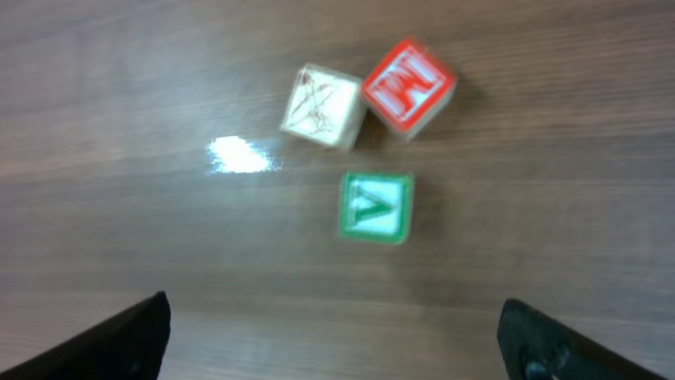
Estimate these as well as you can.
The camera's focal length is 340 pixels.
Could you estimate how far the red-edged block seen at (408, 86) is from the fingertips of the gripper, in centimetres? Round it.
I estimate 10 cm.
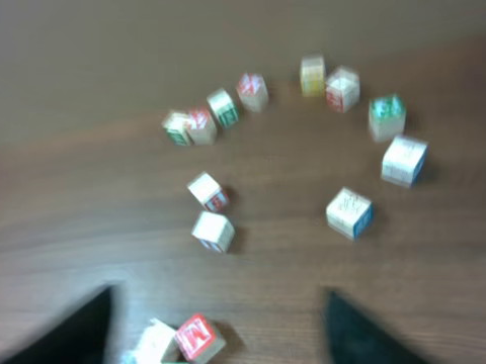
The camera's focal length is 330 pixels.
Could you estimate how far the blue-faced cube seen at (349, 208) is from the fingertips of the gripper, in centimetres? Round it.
I estimate 25 cm.
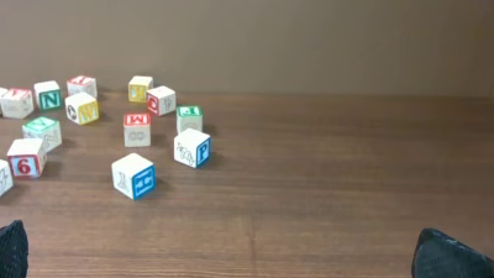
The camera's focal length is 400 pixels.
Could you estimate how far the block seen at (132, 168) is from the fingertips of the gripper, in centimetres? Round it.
I estimate 31 cm.
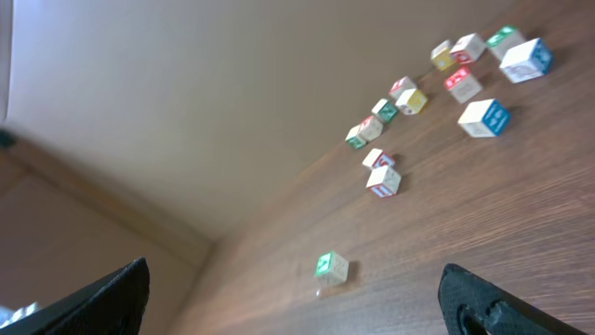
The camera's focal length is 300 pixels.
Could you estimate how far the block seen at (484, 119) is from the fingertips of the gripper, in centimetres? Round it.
I estimate 31 cm.
